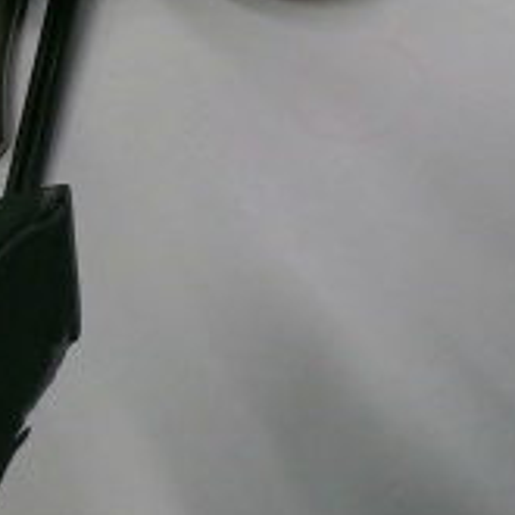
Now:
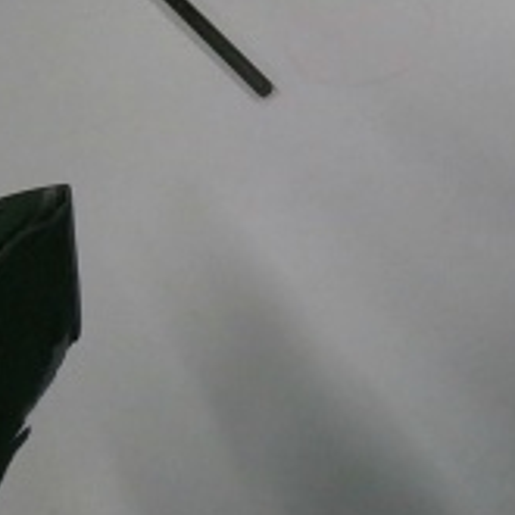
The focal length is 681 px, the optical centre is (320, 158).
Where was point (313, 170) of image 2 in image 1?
[317, 218]
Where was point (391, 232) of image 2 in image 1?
[387, 275]
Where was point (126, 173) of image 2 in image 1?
[148, 220]
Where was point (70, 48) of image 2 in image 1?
[97, 104]
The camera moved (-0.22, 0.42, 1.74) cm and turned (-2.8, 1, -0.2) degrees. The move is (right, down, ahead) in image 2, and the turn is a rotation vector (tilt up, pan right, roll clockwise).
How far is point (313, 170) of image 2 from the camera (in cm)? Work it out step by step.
In image 1: (317, 218)
Lens distortion: small
Without the rotation = (317, 218) rotated by (2.8, -1, 0.2) degrees = (305, 185)
Shift in y = 185 - 170 = 15 px
Pixels from centre = 185 - 158 = 27 px
Depth = (focal length * move down - pixels from centre * move ahead) / shift = (681 * 0.42 - 27 * 1.74) / 15 = (286.02 - 46.98) / 15 = 239.04 / 15 = 15.9 cm
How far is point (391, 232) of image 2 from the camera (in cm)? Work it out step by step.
In image 1: (387, 275)
Lens distortion: small
Without the rotation = (387, 275) rotated by (2.8, -1, 0.2) degrees = (374, 241)
Shift in x = 374 - 391 = -17 px
Pixels from centre = 374 - 320 = 54 px
Depth = (focal length * move right - pixels from centre * move ahead) / shift = (681 * (-0.22) - 54 * 1.74) / (-17) = (-149.82 - 93.96) / (-17) = -243.78 / (-17) = 14.3 cm
